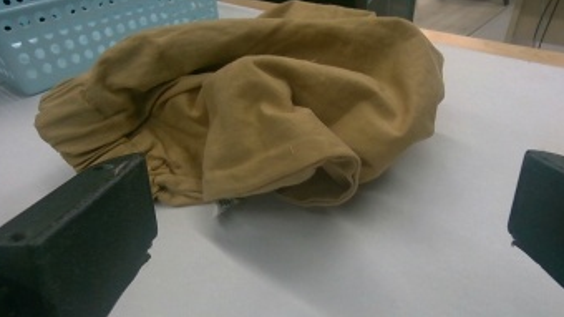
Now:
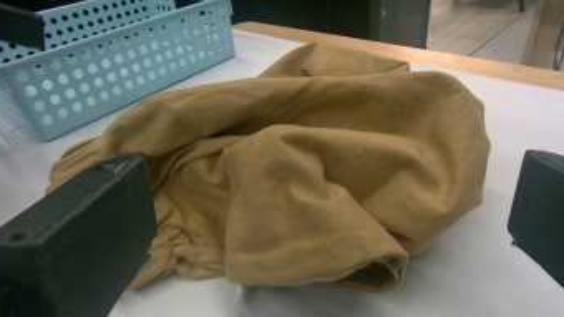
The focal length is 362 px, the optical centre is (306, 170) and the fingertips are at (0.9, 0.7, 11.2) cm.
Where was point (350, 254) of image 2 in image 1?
[309, 155]
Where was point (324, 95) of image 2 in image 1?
[295, 35]
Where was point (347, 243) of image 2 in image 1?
[307, 145]
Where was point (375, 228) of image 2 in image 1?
[333, 136]
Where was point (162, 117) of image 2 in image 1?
[146, 51]
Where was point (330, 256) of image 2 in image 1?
[292, 158]
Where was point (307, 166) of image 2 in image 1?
[276, 87]
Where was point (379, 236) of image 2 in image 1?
[335, 141]
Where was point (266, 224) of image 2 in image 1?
[239, 139]
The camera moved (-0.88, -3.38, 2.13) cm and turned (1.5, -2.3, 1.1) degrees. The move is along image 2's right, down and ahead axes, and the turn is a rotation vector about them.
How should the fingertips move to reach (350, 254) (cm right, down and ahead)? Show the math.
Match in image 1: (309, 155)
Lens distortion: small
Corrected for the turn = (309, 155) rotated by (-1.5, 2.3, -1.1) degrees = (323, 164)
Disparity in y = 164 − 254 = -90 px
Pixels from centre = 164 − 170 = -6 px
Depth = (focal length × move down − pixels from centre × move ahead) / disparity = (362 × (-3.38) − (-6) × 2.13) / (-90) = (-1223.56 − (-12.78)) / (-90) = -1210.78 / (-90) = 13.5 cm
Right of the camera = (x − centre x) × depth / focal length = (350 − 306) × 13.5 / 362 = 1.6 cm
Down from the camera = (y − centre y) × depth / focal length = (254 − 170) × 13.5 / 362 = 3.1 cm
Offset = (right, down, depth) − fingertips = (1.6, 3.1, 13.5) − (0.9, 0.7, 11.2) = (0.7, 2.4, 2.3) cm
Between the fingers? no
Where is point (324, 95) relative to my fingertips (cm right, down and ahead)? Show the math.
Match in image 1: (295, 35)
Lens distortion: small
Corrected for the turn = (295, 35) rotated by (-1.5, 2.3, -1.1) degrees = (307, 46)
Disparity in y = 46 − 95 = -49 px
Pixels from centre = 46 − 170 = -124 px
Depth = (focal length × move down − pixels from centre × move ahead) / disparity = (362 × (-3.38) − (-124) × 2.13) / (-49) = (-1223.56 − (-264.12)) / (-49) = -959.44 / (-49) = 19.6 cm
Right of the camera = (x − centre x) × depth / focal length = (324 − 306) × 19.6 / 362 = 1.0 cm
Down from the camera = (y − centre y) × depth / focal length = (95 − 170) × 19.6 / 362 = -4.1 cm
Offset = (right, down, depth) − fingertips = (1.0, -4.1, 19.6) − (0.9, 0.7, 11.2) = (0.1, -4.8, 8.4) cm
Between the fingers? no
